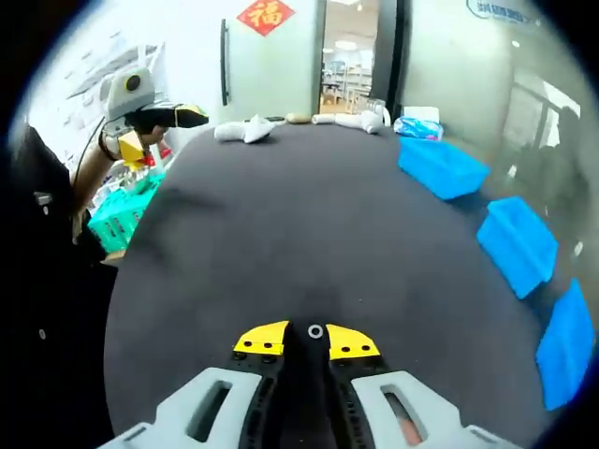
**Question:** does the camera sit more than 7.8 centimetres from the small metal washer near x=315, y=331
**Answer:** Yep.

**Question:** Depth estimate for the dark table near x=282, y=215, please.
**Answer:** 19.9 centimetres.

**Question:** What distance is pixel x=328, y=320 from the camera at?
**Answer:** 12.4 centimetres.

